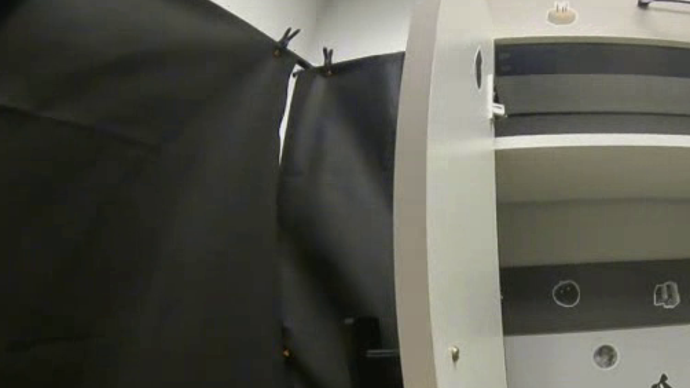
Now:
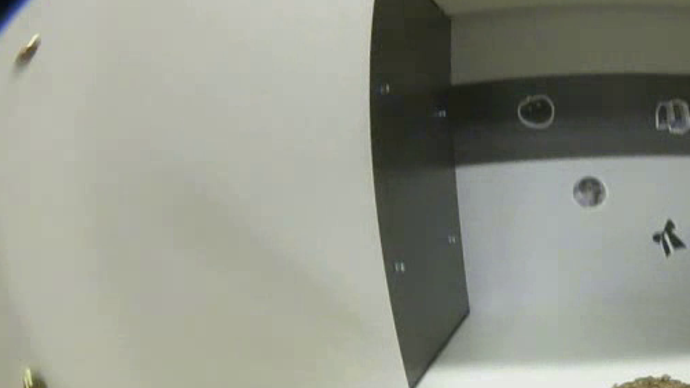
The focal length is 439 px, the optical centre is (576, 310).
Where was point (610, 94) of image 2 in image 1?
[620, 279]
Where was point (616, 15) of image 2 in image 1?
[624, 211]
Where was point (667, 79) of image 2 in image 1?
[661, 263]
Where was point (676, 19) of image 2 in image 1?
[668, 213]
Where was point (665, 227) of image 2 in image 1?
[661, 379]
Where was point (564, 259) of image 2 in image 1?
out of view
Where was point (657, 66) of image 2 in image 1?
[654, 254]
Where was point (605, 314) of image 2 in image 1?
out of view
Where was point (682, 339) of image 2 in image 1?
out of view
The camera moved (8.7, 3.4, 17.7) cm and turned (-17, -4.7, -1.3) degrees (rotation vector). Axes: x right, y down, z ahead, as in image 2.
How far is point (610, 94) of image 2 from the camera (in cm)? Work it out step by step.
In image 1: (620, 279)
Lens distortion: too large to triangulate
Estimated depth ≈ 45.2 cm
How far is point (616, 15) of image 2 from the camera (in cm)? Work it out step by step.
In image 1: (624, 211)
Lens distortion: too large to triangulate
Estimated depth ≈ 41.3 cm
